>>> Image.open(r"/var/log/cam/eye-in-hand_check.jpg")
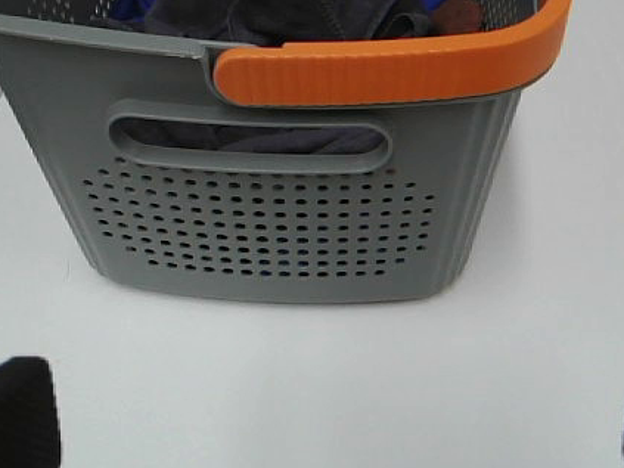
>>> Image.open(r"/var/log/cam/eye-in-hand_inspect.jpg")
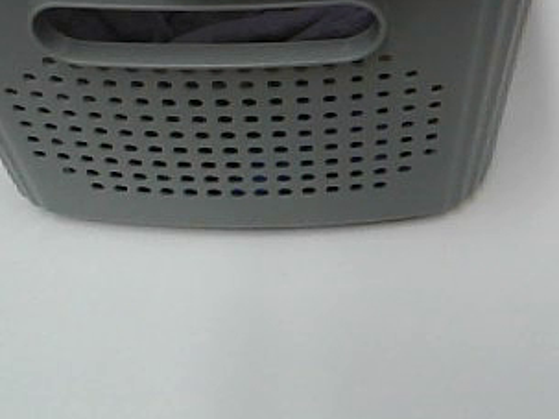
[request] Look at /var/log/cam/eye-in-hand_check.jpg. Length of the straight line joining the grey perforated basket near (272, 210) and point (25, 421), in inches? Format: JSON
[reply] {"value_in": 9.5}
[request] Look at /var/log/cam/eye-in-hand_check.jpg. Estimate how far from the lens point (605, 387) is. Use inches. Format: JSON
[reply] {"value_in": 15.3}
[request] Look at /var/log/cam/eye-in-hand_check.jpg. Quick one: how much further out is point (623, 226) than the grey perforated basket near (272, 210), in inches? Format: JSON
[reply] {"value_in": 4.4}
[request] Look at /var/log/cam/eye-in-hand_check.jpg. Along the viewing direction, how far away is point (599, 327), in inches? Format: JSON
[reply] {"value_in": 16.2}
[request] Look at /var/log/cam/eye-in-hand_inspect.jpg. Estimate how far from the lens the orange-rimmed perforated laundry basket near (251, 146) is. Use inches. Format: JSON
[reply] {"value_in": 14.4}
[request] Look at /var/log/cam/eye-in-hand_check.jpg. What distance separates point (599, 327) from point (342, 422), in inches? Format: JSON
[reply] {"value_in": 6.2}
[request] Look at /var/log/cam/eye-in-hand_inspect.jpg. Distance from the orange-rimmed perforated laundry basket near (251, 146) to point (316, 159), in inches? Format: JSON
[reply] {"value_in": 1.1}
